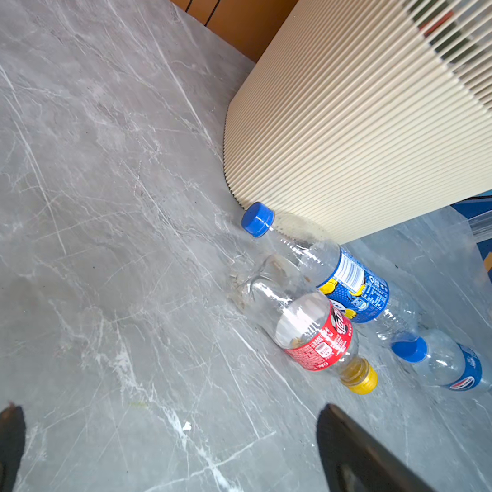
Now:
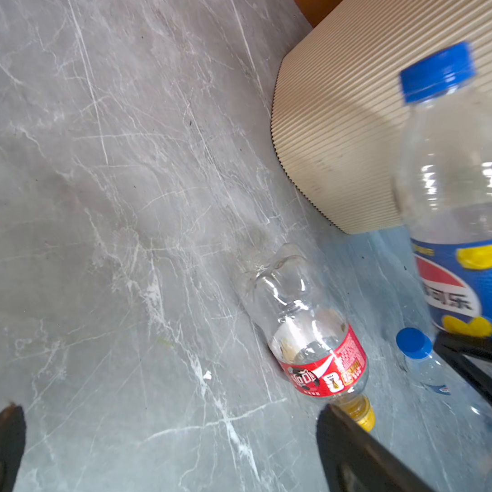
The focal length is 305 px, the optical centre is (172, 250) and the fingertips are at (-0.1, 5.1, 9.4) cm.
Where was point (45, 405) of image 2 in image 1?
[30, 488]
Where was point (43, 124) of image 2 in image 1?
[4, 237]
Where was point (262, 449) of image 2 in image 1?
[255, 488]
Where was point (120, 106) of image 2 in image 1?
[72, 199]
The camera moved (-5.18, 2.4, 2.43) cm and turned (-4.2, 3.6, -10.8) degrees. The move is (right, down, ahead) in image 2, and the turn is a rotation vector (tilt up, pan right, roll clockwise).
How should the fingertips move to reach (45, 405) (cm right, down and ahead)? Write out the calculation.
In image 1: (30, 488)
Lens distortion: small
Without the rotation = (30, 488) rotated by (4.2, -3.6, 10.8) degrees = (-26, 430)
Disparity in x = -26 - 45 = -71 px
Pixels from centre = -26 - 172 = -198 px
Depth = (focal length * move right - pixels from centre * move ahead) / disparity = (305 * (-5.18) - (-198) * 2.43) / (-71) = (-1579.9 - (-481.14)) / (-71) = -1098.76 / (-71) = 15.5 cm
Right of the camera ≈ -6.4 cm
Down from the camera ≈ 7.4 cm
From the fingertips = (right, down, depth) - fingertips = (-6.4, 7.4, 15.5) - (-0.1, 5.1, 9.4) = (-6.3, 2.3, 6.1) cm
Between the fingers? no
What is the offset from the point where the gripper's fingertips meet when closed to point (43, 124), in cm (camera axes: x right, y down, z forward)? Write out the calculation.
In image 1: (4, 237)
Lens distortion: small
Without the rotation = (4, 237) rotated by (4.2, -3.6, 10.8) degrees = (-16, 179)
Disparity in x = -16 - 43 = -59 px
Pixels from centre = -16 - 172 = -188 px
Depth = (focal length * move right - pixels from centre * move ahead) / disparity = (305 * (-5.18) - (-188) * 2.43) / (-59) = (-1579.9 - (-456.84)) / (-59) = -1123.06 / (-59) = 19.0 cm
Right of the camera ≈ -8.0 cm
Down from the camera ≈ -7.3 cm
From the fingertips = (right, down, depth) - fingertips = (-8.0, -7.3, 19.0) - (-0.1, 5.1, 9.4) = (-7.9, -12.4, 9.6) cm
Between the fingers? no
